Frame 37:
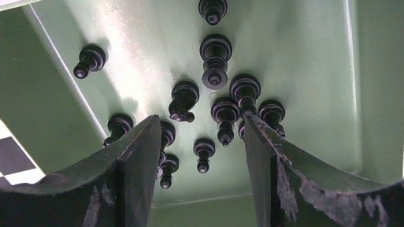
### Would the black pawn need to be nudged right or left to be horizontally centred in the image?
Right

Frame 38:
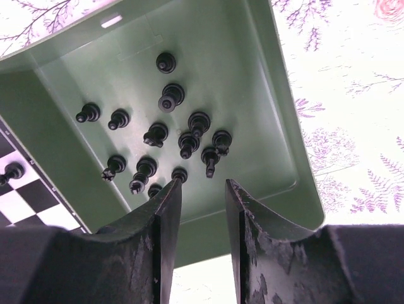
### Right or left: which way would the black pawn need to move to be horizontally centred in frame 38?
Right

